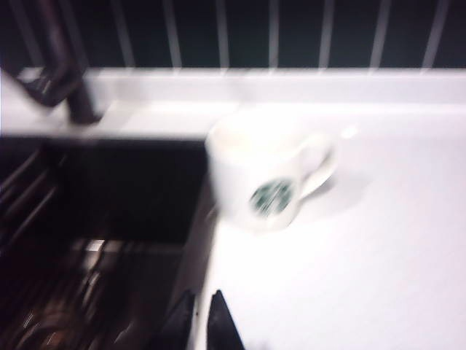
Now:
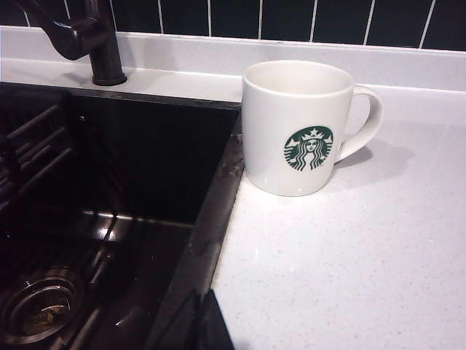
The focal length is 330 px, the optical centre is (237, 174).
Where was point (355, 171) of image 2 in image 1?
[317, 204]
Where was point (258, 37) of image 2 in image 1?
[226, 66]
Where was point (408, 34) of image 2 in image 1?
[360, 56]
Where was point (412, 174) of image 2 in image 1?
[366, 202]
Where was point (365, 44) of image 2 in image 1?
[324, 68]
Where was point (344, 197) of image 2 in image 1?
[307, 232]
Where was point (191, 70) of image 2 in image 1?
[163, 100]
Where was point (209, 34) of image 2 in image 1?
[179, 65]
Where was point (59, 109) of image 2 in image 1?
[40, 156]
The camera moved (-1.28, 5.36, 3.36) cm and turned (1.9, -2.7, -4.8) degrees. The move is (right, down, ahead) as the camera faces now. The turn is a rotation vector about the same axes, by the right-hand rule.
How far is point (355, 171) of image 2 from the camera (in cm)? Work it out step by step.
Same point in image 1: (317, 204)
Lens distortion: small
Corrected for the turn = (317, 204) rotated by (-1.9, 2.7, 4.8) degrees = (331, 223)
Shift in y = 223 - 171 = 52 px
Pixels from centre = 223 - 174 = 49 px
Depth = (focal length × move down - pixels from centre × move ahead) / shift = (330 × 5.36 - 49 × 3.36) / 52 = (1768.8 - 164.64) / 52 = 1604.16 / 52 = 30.8 cm
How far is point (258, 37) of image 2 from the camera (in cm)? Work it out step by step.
Same point in image 1: (226, 66)
Lens distortion: small
Corrected for the turn = (226, 66) rotated by (-1.9, 2.7, 4.8) degrees = (250, 78)
Shift in y = 78 - 37 = 41 px
Pixels from centre = 78 - 174 = -96 px
Depth = (focal length × move down - pixels from centre × move ahead) / shift = (330 × 5.36 - (-96) × 3.36) / 41 = (1768.8 - (-322.56)) / 41 = 2091.36 / 41 = 51.0 cm
